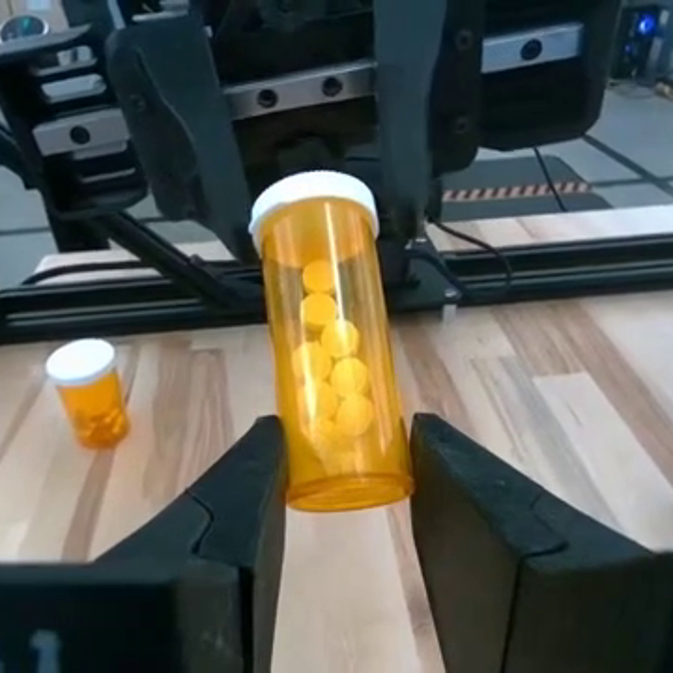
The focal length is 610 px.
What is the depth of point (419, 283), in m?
0.54
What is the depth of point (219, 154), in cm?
14.7
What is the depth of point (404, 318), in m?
0.54
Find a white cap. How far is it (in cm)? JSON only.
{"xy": [81, 361], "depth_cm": 40.3}
